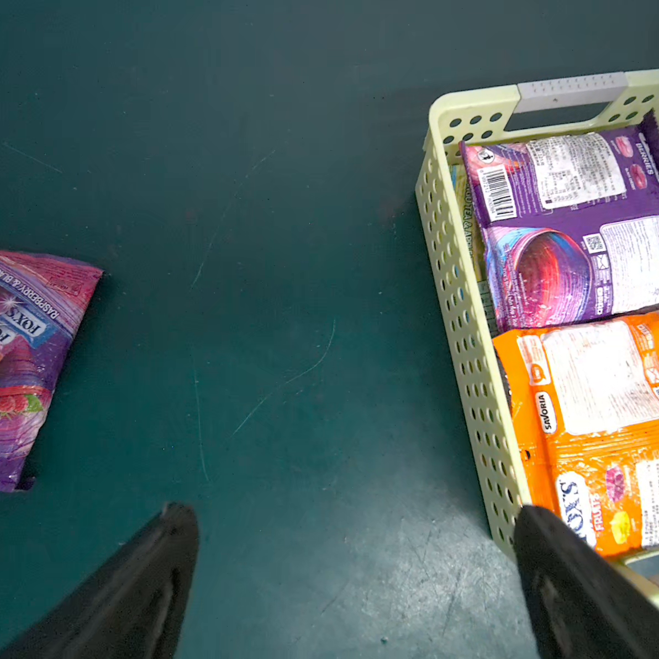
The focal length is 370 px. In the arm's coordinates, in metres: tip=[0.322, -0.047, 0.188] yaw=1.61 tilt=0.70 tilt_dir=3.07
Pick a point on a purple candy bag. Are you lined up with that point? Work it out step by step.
Purple candy bag: at (578, 209)
Spot straight below the gripper: (334, 451)
Error right in the image ≈ 0.161 m
Error up in the image ≈ 0.149 m
Image right, in the arm's axes = (cos(yaw), sin(yaw)) = (cos(1.61), sin(1.61)) = (-0.039, 0.999)
Image up, in the arm's axes = (-sin(yaw), cos(yaw)) = (-0.999, -0.039)
Move = error right · image right + error up · image up = 0.161 · (-0.039, 0.999) + 0.149 · (-0.999, -0.039) = (-0.155, 0.155) m
New position = tip + move = (0.322, -0.047) + (-0.155, 0.155) = (0.167, 0.108) m
Distance to move = √((-0.155)² + 0.155²) = 0.219 m
Lined up (within 0.02 m)? 0.219 ≥ 0.02, so no
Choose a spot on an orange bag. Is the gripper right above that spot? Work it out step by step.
Orange bag: at (651, 459)
Spot straight below the gripper: (334, 451)
Error right in the image ≈ 0.187 m
Error up in the image ≈ -0.001 m
Image right, in the arm's axes = (cos(yaw), sin(yaw)) = (cos(1.61), sin(1.61)) = (-0.039, 0.999)
Image up, in the arm's axes = (-sin(yaw), cos(yaw)) = (-0.999, -0.039)
Move = error right · image right + error up · image up = 0.187 · (-0.039, 0.999) + (-0.001) · (-0.999, -0.039) = (-0.006, 0.187) m
New position = tip + move = (0.322, -0.047) + (-0.006, 0.187) = (0.316, 0.140) m
Distance to move = √((-0.006)² + 0.187²) = 0.187 m
Lined up (within 0.02 m)? 0.187 ≥ 0.02, so no
